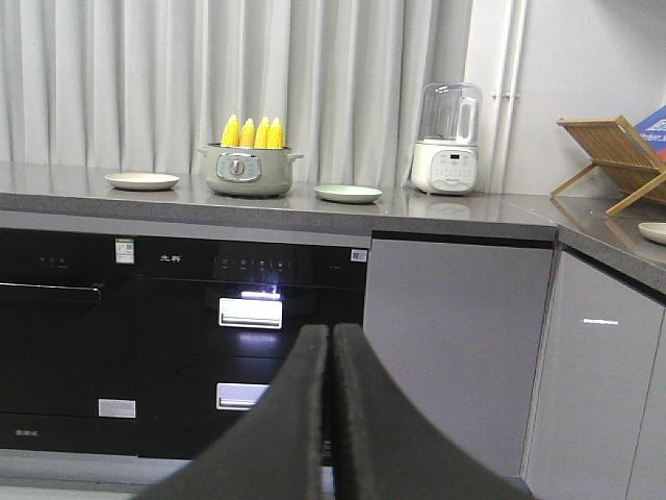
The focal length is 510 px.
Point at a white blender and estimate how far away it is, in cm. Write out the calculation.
Pixel: (447, 141)
Endpoints: (442, 194), (448, 83)
Span in the image = √((448 − 442)² + (194 − 83)²) = 111 px
True span ≈ 36.0 cm
Depth = focal length × true span ÷ span in the image = 510 × 36.0 ÷ 111 = 165.4 cm
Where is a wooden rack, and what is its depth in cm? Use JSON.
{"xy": [614, 152], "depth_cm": 159.3}
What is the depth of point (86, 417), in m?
1.408
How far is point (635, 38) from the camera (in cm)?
179.1
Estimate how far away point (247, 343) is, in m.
1.367
